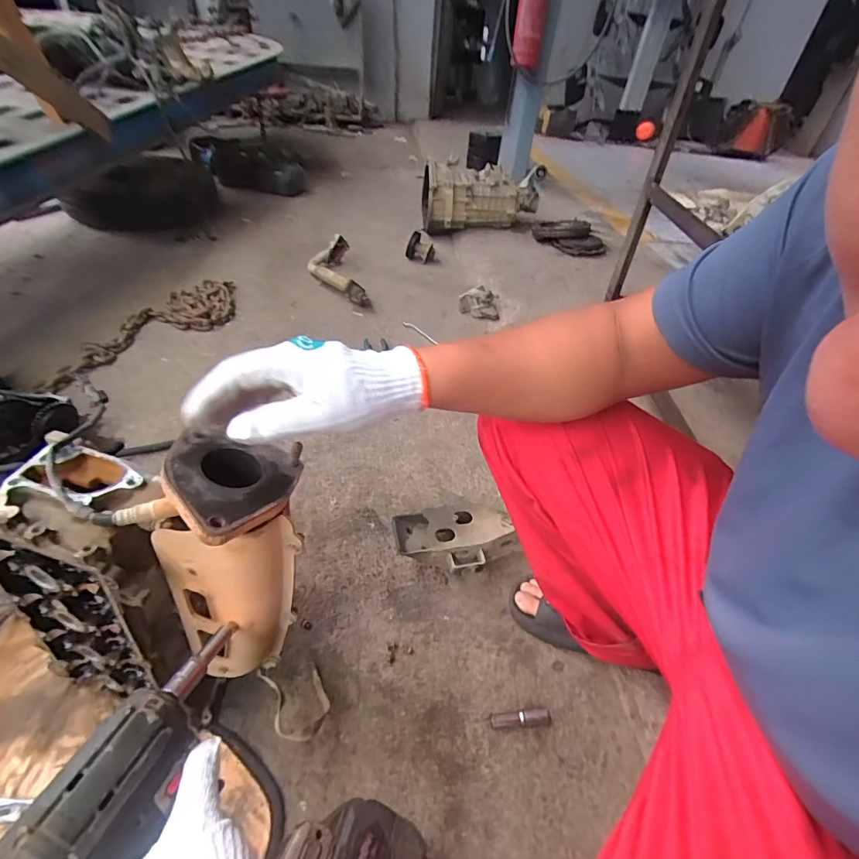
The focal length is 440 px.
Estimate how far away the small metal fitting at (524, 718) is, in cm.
60.9
